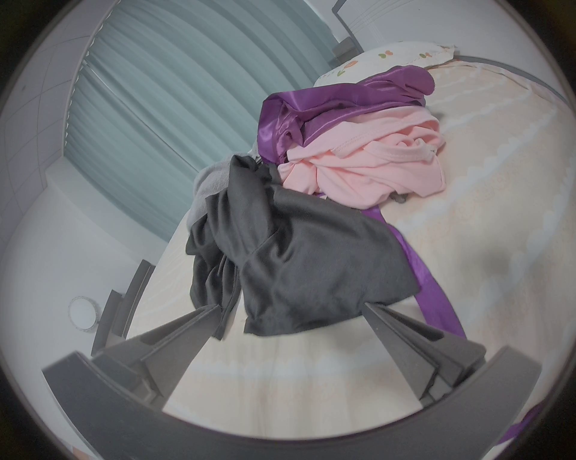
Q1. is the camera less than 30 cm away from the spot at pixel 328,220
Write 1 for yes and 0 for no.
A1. 1

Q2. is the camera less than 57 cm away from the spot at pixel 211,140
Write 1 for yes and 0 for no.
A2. 0

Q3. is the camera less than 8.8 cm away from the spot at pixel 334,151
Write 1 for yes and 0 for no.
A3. 0

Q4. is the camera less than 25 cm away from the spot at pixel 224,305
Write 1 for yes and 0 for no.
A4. 1

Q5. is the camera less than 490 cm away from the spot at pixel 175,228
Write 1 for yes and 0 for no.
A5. 1

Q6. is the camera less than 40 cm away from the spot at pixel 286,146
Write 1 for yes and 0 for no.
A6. 1

